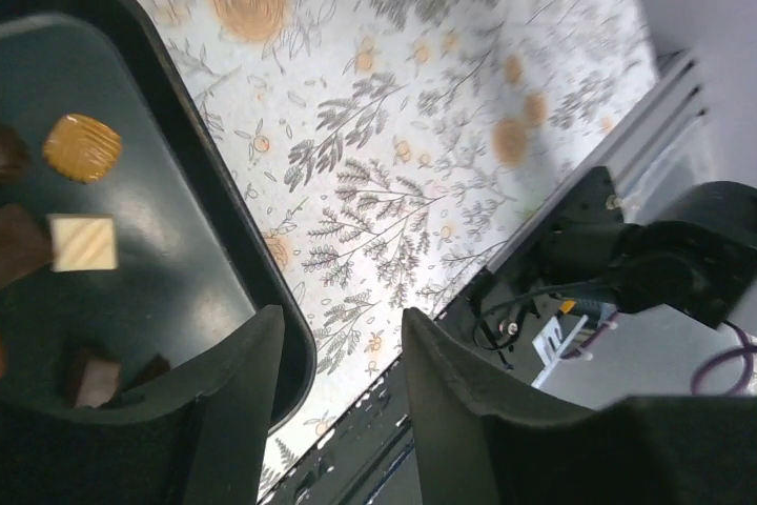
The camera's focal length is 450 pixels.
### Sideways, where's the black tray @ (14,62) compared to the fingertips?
Roughly 14.3 centimetres to the left.

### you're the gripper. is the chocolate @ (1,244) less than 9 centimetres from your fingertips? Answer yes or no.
No

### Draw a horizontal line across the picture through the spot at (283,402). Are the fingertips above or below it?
In the picture, the fingertips are above the spot at (283,402).

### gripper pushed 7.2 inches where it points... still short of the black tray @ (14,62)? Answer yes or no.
No

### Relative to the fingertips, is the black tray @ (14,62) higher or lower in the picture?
In the picture, the black tray @ (14,62) appears higher than the fingertips.

